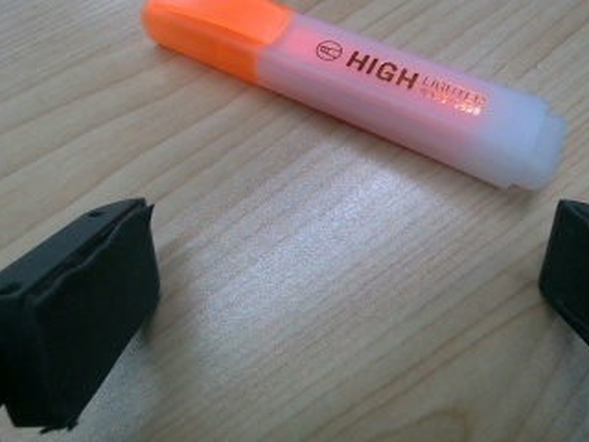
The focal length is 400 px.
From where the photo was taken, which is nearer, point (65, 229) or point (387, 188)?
point (65, 229)

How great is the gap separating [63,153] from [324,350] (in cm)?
8.8

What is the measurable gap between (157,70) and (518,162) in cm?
10.5

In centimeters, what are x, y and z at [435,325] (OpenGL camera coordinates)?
(3.3, -2.4, -9.0)

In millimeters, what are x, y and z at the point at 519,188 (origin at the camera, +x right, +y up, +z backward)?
(61, 9, -103)

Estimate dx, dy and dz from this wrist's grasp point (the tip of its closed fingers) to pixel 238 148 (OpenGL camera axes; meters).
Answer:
(-0.034, 0.027, 0.000)

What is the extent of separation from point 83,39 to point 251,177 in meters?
0.075

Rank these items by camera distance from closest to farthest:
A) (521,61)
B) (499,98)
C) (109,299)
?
(109,299) < (499,98) < (521,61)

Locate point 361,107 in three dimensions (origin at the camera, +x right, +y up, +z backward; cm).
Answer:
(1.8, 3.0, -10.3)

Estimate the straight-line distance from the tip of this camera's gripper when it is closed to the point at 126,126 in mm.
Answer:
74

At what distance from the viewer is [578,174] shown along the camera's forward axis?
0.103m

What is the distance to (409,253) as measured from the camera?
97 mm

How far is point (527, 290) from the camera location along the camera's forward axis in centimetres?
9.2

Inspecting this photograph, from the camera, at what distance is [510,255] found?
0.096 meters

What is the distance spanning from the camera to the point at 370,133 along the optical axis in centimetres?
11.1

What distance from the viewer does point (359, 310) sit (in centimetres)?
9.3

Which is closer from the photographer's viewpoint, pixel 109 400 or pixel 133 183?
pixel 109 400

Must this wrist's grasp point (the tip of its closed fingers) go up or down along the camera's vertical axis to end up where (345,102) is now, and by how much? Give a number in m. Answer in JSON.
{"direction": "up", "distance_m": 0.038}

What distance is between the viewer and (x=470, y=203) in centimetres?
10.2

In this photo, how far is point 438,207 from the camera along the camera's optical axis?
102 mm

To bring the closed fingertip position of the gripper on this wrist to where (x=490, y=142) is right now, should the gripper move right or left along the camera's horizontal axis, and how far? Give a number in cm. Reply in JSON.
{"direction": "right", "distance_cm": 2.9}

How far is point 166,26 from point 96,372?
94 mm

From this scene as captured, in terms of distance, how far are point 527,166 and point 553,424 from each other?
0.058 m

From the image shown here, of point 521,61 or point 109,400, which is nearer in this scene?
point 109,400

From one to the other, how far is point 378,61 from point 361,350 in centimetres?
7.3

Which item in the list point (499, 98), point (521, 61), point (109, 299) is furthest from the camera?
point (521, 61)

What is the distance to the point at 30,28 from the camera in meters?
0.133
